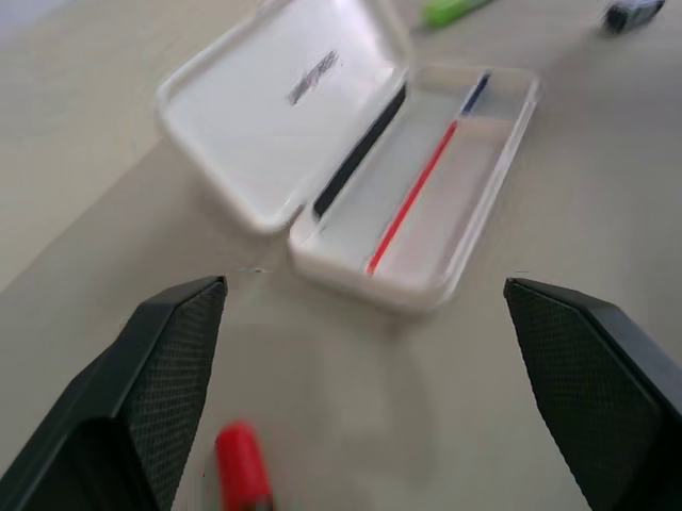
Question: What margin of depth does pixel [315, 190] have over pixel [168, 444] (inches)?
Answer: About 7.1 in further away.

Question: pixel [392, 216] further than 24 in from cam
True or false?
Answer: False

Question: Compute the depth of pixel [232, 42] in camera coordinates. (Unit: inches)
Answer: 8.8 in.

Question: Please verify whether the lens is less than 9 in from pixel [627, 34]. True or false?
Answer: False

